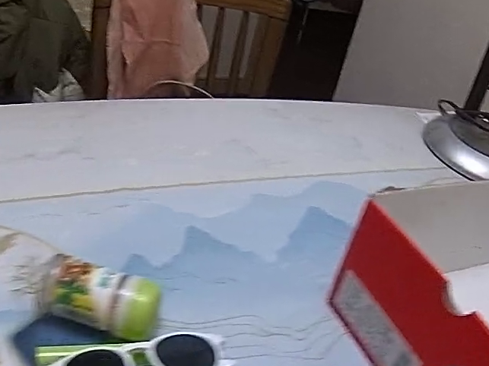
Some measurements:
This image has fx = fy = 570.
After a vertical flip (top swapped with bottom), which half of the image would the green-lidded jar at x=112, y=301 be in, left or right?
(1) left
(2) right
(1) left

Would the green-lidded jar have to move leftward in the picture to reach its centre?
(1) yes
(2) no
(2) no

